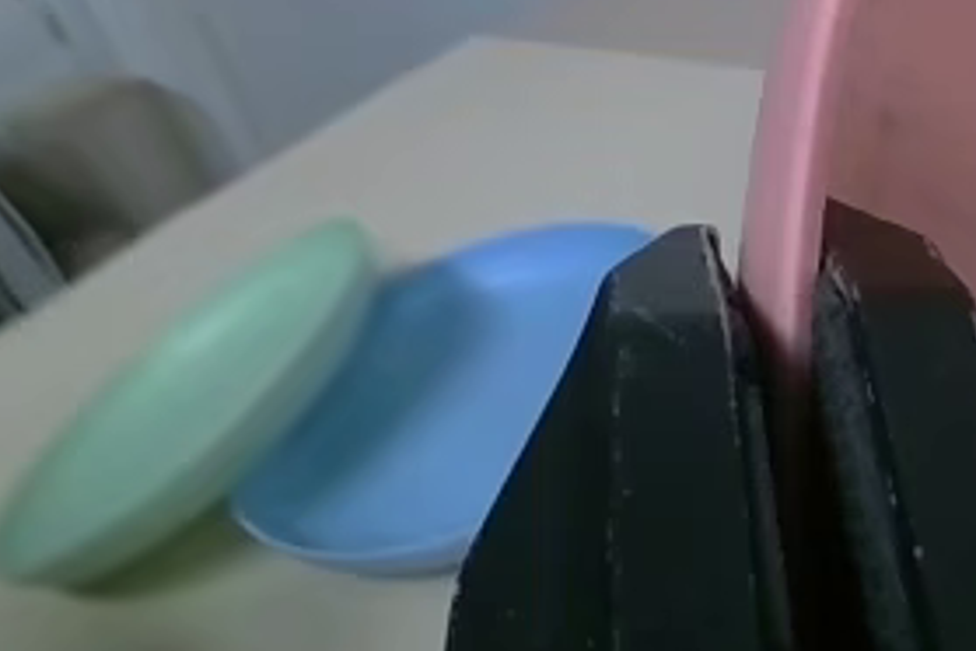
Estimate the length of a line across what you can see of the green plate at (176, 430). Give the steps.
Real size ≈ 18.4 cm
Endpoints: (24, 583), (367, 239)
Size in pixels = √((367 - 24)² + (583 - 239)²) = 486 px
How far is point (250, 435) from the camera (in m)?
0.47
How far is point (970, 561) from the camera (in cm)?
6.3
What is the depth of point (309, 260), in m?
0.62
